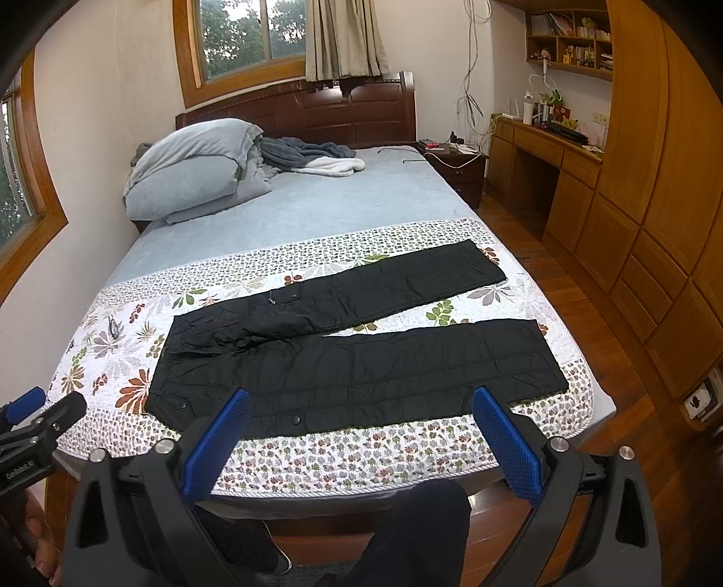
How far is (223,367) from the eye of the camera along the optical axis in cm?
56.7

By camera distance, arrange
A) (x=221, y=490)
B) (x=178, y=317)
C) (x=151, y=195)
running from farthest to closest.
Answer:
(x=151, y=195) > (x=178, y=317) > (x=221, y=490)

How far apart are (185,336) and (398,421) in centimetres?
58.2

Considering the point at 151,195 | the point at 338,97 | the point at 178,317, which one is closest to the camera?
the point at 178,317

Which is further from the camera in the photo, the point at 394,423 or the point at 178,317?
the point at 178,317

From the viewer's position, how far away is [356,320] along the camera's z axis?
2.119 feet

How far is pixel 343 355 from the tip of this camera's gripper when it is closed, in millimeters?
455

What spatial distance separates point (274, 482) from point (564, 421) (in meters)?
0.574

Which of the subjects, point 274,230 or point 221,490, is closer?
point 221,490

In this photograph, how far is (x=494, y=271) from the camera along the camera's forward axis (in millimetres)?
718

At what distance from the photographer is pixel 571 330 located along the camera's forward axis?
1122 mm

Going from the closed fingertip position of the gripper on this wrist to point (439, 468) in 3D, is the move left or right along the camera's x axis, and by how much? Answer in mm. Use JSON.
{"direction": "right", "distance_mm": 132}

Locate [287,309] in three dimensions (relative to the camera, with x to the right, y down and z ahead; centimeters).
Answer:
(-19.0, 0.3, 69.2)

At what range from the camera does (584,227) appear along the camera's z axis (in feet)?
3.943

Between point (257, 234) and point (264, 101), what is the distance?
131.4cm

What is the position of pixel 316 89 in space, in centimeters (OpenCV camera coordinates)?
(-32.2, -154.9, 149.6)

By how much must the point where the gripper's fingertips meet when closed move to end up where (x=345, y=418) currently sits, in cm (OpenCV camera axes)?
(-3.1, 16.7, 35.1)

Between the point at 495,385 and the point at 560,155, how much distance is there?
1648mm

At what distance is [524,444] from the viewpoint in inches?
2.91

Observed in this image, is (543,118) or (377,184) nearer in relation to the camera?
(377,184)

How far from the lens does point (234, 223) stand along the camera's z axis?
112.1 centimetres

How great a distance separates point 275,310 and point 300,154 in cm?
118.3

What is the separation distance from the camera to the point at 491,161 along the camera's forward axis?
1.988 m

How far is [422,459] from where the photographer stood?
16.42 inches

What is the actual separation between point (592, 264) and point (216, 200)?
6.952 feet

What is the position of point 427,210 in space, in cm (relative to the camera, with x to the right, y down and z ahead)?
(26.0, -38.2, 102.5)

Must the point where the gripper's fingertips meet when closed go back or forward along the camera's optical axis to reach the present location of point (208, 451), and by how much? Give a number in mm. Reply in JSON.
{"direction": "back", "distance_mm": 53}
